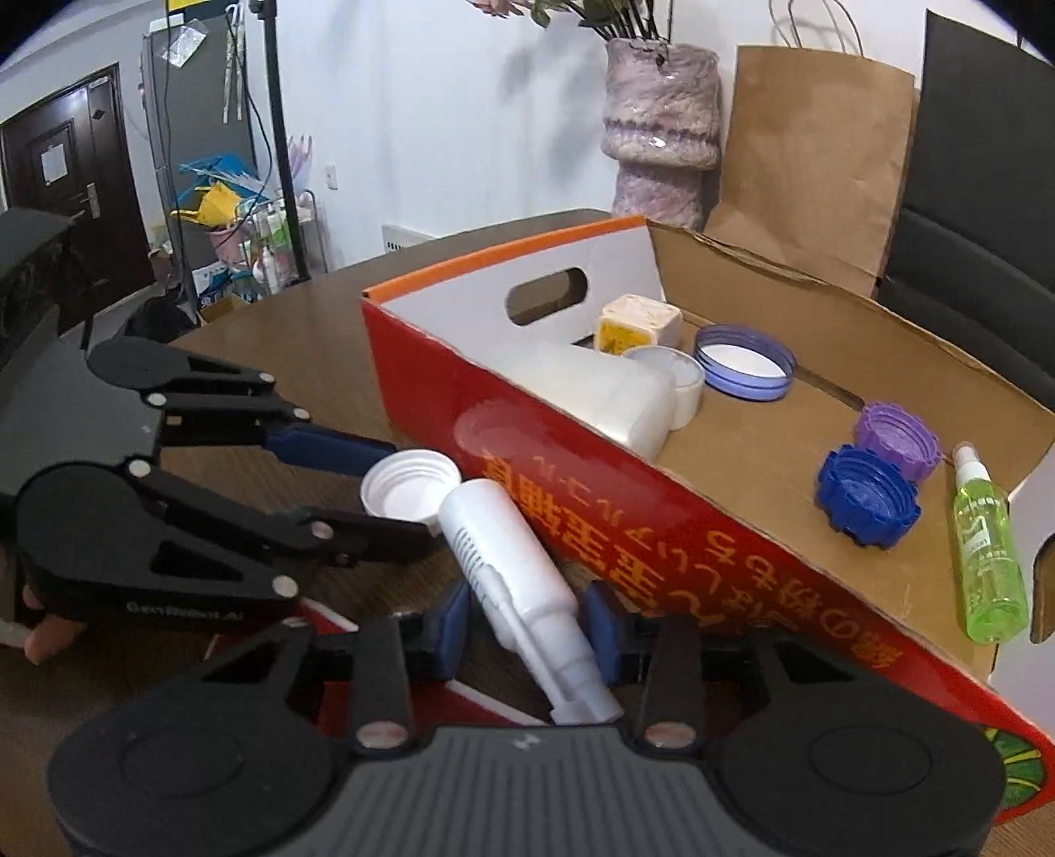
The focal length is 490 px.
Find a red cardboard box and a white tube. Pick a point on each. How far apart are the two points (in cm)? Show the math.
Red cardboard box: at (716, 531), depth ≈ 11.3 cm
White tube: at (529, 605), depth ≈ 12.9 cm
Offset across the image ≈ 5.0 cm
Depth offset = 12.9 − 11.3 = 1.6 cm
Distance = √(offset across the image² + depth offset²) = √(5.0² + 1.6²) = 5.2 cm
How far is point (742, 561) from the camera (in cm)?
11.2
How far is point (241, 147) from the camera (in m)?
1.818
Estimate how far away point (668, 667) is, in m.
0.074
